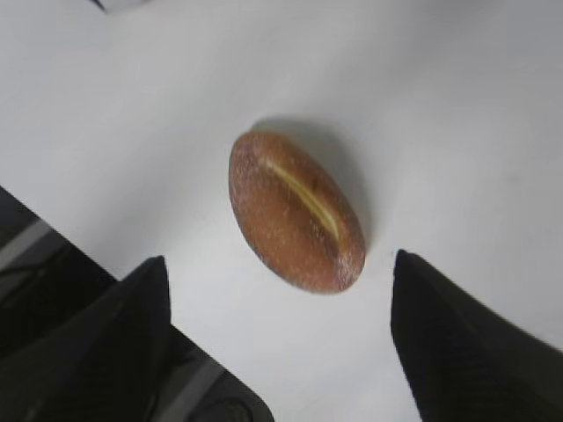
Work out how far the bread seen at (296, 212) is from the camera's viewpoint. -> Approx. 23.7 centimetres.
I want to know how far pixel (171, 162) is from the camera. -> Approx. 30.7 centimetres.
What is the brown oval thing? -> It looks like a small bread roll or a toy version of one, with a lighter stripe along it.
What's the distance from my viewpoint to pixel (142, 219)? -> Approx. 31.8 centimetres.
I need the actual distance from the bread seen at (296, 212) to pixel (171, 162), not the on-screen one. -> Approx. 11.6 centimetres.
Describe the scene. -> A brown, bread-like oval object with a pale stripe lies on a light, plain surface. Two dark gripper fingers reach in from the bottom of the view, and some blurry dark items are at the lower left. A small part of something grey shows at the top left edge.
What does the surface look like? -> It is a plain, smooth, pale grey or white surface.
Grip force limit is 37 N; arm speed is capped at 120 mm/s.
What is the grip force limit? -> The grip force limit is 37 N.
